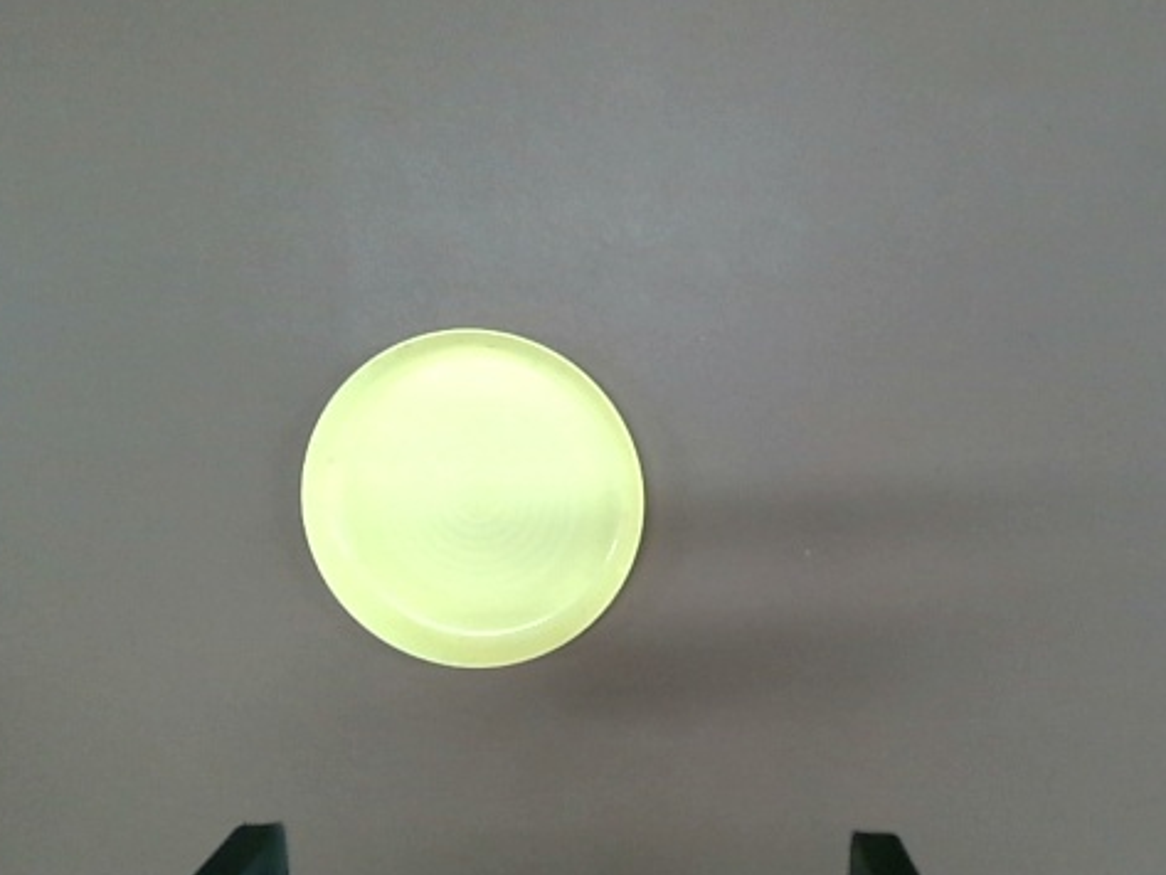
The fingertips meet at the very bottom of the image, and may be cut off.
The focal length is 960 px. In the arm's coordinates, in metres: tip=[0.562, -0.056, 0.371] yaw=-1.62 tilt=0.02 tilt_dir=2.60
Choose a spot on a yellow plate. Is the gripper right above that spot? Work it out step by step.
Yellow plate: pixel (472, 489)
Going straight down, the gripper lands at: (619, 524)
Offset right in the image ~ -0.082 m
Offset up in the image ~ 0.020 m
Image right, in the arm's axes = (cos(yaw), sin(yaw)) = (cos(-1.62), sin(-1.62)) = (-0.049, -0.999)
Image up, in the arm's axes = (-sin(yaw), cos(yaw)) = (0.999, -0.049)
Move = offset right * image right + offset up * image up = -0.082 * (-0.049, -0.999) + 0.020 * (0.999, -0.049) = (0.024, 0.081) m
Goal = tip + move = (0.562, -0.056) + (0.024, 0.081) = (0.586, 0.025) m
Distance to move = sqrt(0.024**2 + 0.081**2) = 0.084 m
Lined up (within 0.02 m)? 0.084 >= 0.02, so no
